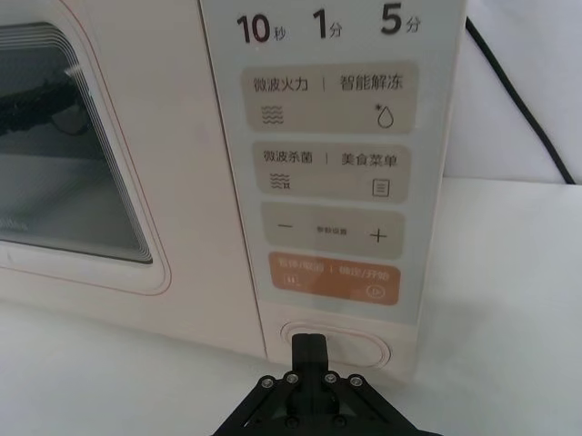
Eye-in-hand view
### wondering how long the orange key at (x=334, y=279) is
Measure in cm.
I'd put the orange key at (x=334, y=279) at 5.8 centimeters.

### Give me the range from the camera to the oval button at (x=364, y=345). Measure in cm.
Maybe 17.9 centimeters.

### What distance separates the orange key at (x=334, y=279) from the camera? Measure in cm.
It's 16.1 centimeters away.

